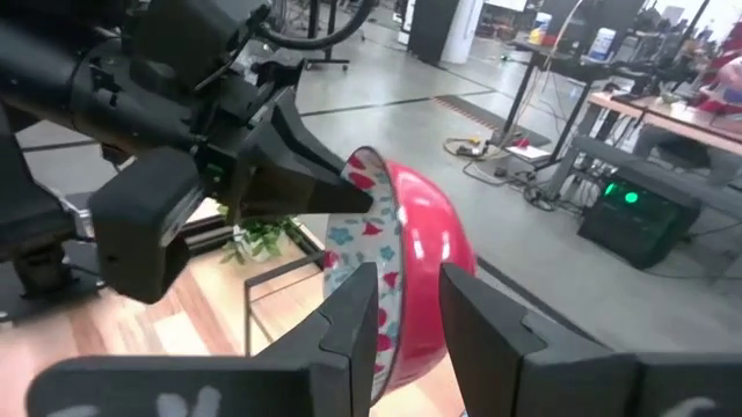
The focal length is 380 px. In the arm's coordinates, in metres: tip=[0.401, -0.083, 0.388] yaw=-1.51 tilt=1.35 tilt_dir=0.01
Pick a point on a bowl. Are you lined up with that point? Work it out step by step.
Bowl: at (406, 236)
Where the gripper would land, going straight down: (387, 333)
Gap right in the picture ≈ 0.003 m
Gap up in the picture ≈ 0.026 m
Picture right, in the arm's axes = (cos(yaw), sin(yaw)) = (cos(-1.51), sin(-1.51)) = (0.061, -0.998)
Picture up, in the arm's axes = (-sin(yaw), cos(yaw)) = (0.998, 0.061)
Move = gap right * picture right + gap up * picture up = 0.003 * (0.061, -0.998) + 0.026 * (0.998, 0.061) = (0.026, -0.001) m
New position = tip + move = (0.401, -0.083) + (0.026, -0.001) = (0.427, -0.084) m
Length of the move = sqrt(0.026^2 + (-0.001)^2) = 0.026 m
Lined up (within 0.02 m)? 0.026 >= 0.02, so no
